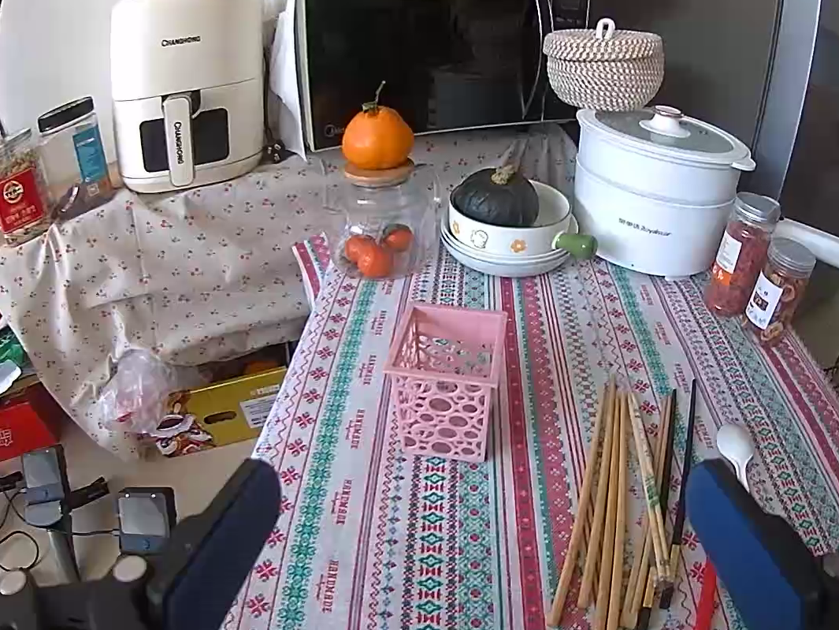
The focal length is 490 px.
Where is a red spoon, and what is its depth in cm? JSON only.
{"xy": [700, 620], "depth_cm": 25.9}
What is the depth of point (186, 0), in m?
0.417
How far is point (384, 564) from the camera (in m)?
0.298
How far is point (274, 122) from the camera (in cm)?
62.8
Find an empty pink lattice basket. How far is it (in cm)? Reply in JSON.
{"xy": [446, 380], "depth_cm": 30.9}
